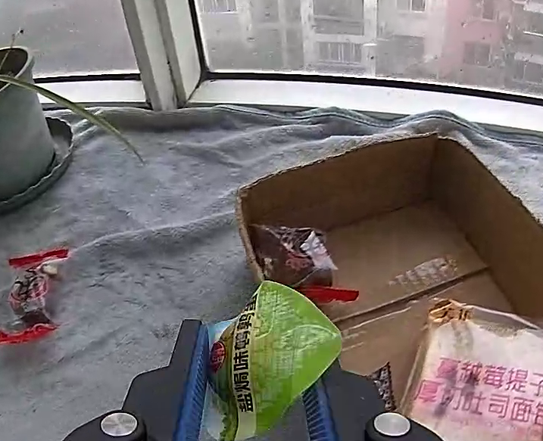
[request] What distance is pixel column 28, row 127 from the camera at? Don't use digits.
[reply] thirty-eight centimetres
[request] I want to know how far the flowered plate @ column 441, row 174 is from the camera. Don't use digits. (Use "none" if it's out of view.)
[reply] none
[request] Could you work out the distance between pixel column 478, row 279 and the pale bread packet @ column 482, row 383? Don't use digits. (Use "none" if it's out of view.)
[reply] eleven centimetres
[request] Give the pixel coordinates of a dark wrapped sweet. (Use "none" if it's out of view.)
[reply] column 290, row 256
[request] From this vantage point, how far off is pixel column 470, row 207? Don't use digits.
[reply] thirty-one centimetres
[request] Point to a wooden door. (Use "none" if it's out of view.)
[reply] none
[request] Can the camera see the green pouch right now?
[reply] yes
